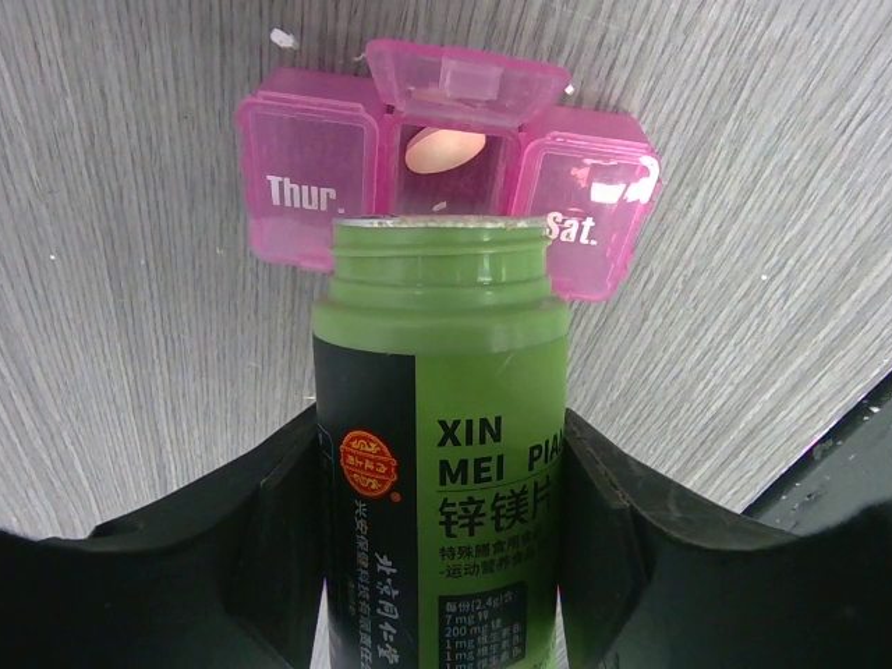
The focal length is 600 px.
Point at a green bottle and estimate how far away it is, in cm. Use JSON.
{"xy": [436, 363], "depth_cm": 9.4}
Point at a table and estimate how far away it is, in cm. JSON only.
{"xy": [68, 307], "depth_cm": 18.1}
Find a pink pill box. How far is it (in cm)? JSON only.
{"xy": [298, 195], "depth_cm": 12.6}
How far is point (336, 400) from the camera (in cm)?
10.3
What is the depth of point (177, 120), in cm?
14.1
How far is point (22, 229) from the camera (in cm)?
16.3
